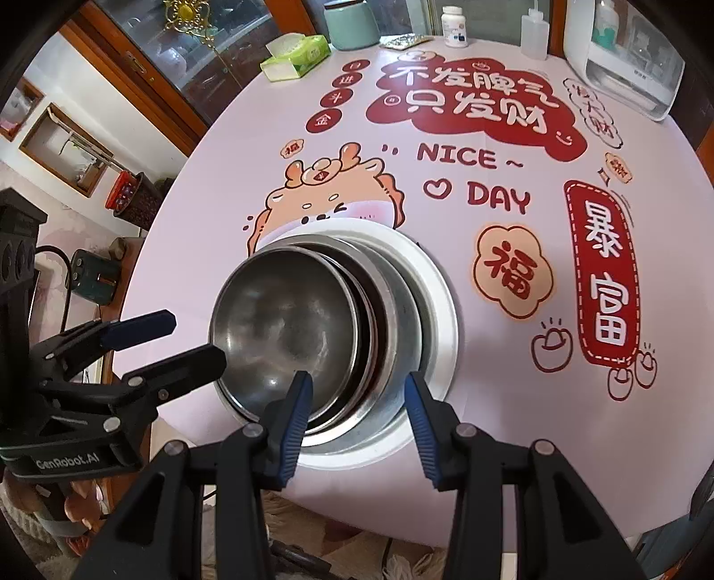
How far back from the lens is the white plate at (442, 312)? 20.4 cm
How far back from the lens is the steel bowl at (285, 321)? 16.1 cm
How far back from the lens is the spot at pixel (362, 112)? 32.0 cm
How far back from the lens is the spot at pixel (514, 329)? 20.3 cm
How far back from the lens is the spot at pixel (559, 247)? 20.8 cm
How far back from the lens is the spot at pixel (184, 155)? 100.3 cm
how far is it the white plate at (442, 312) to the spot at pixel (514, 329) 6.9 cm
